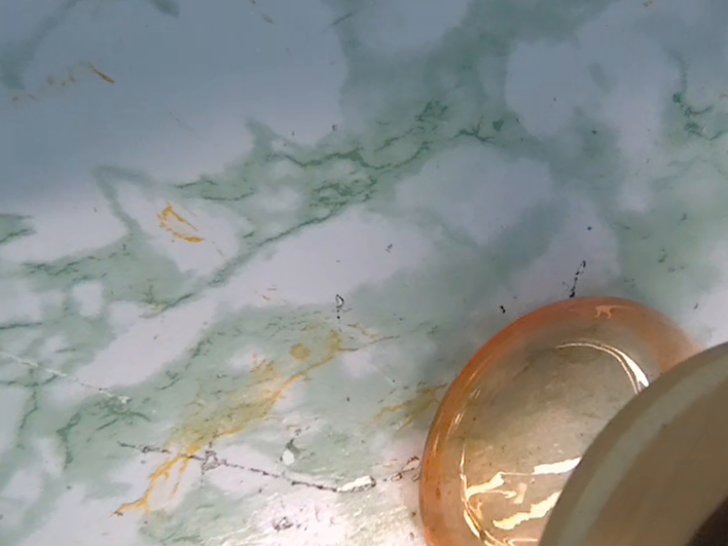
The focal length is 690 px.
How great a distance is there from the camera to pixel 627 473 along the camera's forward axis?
0.109m

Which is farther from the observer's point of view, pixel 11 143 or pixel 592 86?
pixel 592 86

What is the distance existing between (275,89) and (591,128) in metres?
0.094

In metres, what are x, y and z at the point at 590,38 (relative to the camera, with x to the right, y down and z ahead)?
(0.069, -0.065, 0.202)

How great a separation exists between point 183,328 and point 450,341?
0.076 m

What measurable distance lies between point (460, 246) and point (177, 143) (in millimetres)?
82

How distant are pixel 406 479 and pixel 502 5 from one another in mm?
134

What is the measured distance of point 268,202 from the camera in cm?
19.4

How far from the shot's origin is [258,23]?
18.7cm

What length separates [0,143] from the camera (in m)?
0.182

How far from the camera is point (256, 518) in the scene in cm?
20.5

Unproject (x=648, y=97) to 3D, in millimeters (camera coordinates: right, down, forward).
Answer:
(89, -51, 207)

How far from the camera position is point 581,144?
0.206 metres

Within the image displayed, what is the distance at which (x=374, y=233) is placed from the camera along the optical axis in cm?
19.9

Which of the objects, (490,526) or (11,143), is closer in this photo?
(11,143)

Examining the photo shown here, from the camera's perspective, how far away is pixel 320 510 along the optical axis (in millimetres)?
207

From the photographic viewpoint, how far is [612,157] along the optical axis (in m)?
0.208

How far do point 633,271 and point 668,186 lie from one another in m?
0.028

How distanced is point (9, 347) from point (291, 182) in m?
0.081

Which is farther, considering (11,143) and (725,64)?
(725,64)

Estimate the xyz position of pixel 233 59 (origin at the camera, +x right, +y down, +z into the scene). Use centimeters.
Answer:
(-3.2, -5.2, 18.8)
